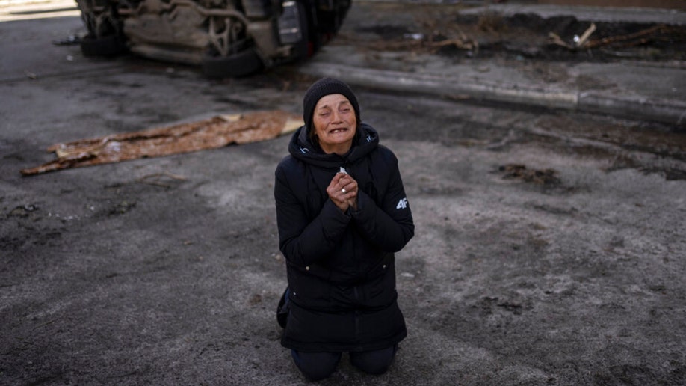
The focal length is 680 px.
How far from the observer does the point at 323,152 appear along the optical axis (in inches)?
122

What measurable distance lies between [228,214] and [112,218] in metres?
0.86

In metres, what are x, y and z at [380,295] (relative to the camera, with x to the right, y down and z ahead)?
(0.17, 0.47, 3.10)

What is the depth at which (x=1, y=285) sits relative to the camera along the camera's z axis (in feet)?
13.4

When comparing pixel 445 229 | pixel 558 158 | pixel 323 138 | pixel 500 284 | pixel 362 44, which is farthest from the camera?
pixel 362 44

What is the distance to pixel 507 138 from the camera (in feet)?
21.3

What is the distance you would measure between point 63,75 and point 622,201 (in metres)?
8.77

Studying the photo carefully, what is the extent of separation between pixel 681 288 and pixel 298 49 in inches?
257

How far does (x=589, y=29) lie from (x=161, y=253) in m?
7.52

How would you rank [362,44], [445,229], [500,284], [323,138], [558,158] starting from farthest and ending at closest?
1. [362,44]
2. [558,158]
3. [445,229]
4. [500,284]
5. [323,138]

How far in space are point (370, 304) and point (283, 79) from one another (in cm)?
690

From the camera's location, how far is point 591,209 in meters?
4.82

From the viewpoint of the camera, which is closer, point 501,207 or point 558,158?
point 501,207

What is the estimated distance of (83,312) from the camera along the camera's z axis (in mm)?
3768

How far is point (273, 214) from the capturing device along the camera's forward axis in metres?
5.05

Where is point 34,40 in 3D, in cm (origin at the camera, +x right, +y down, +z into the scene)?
(-670, -331, 1474)

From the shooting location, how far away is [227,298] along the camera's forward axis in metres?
3.89

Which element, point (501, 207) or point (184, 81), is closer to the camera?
point (501, 207)

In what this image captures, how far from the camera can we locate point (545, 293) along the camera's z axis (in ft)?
12.4

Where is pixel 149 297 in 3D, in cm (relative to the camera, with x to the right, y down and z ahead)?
(-111, 60, 392)

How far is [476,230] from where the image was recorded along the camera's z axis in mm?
4629

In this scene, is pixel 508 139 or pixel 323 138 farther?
pixel 508 139

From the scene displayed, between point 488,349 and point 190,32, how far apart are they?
798 centimetres
